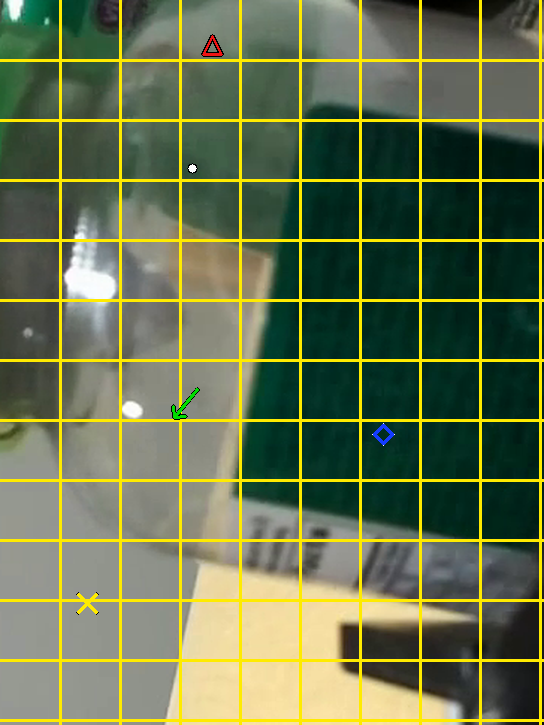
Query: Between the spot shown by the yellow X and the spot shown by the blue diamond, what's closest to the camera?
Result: The spot shown by the blue diamond.
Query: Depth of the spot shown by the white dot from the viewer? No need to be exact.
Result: 13 cm.
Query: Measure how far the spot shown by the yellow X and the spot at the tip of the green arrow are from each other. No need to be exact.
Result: 212 cm.
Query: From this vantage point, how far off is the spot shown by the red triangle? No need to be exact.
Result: 14 cm.
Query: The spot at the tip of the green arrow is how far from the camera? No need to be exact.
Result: 13 cm.
